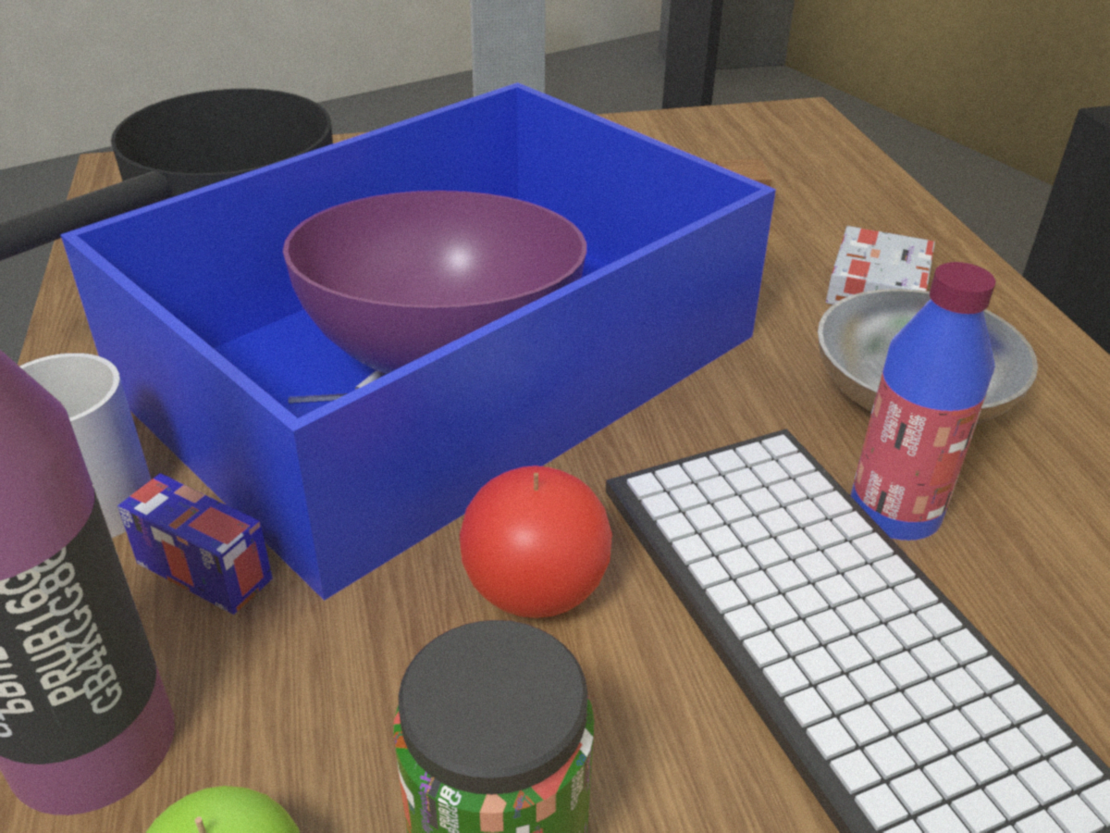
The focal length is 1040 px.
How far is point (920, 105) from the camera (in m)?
3.380
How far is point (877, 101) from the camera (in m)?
3.524
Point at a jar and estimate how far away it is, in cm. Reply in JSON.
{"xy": [494, 733], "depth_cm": 38.8}
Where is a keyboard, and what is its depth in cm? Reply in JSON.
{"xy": [857, 652], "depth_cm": 52.7}
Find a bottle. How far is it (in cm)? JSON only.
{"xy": [928, 405], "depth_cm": 55.4}
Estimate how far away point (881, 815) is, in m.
0.457
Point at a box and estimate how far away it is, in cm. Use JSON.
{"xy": [196, 542], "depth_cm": 54.0}
